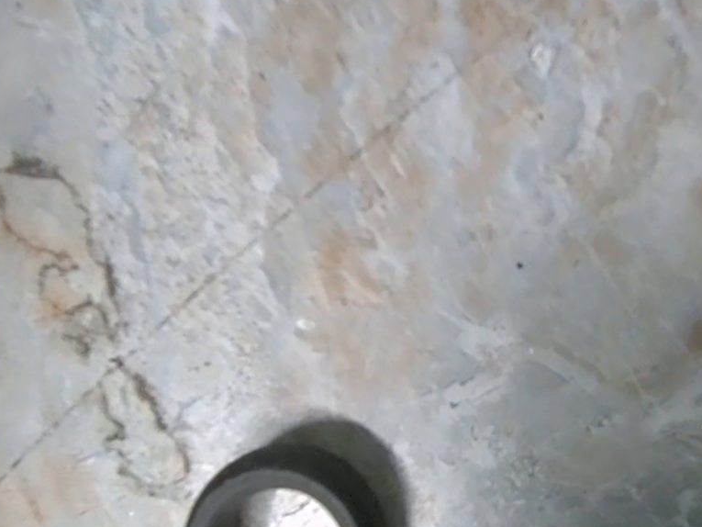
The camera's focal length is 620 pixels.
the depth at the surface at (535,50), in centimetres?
Looks like 9 centimetres.

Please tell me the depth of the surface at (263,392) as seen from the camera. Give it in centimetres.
That's 10 centimetres.

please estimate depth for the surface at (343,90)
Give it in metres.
The camera is 0.10 metres from the surface at (343,90).

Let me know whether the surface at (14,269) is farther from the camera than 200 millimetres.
No

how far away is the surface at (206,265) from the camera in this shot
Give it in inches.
It's 4 inches away.

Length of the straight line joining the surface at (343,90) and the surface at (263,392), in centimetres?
4 centimetres

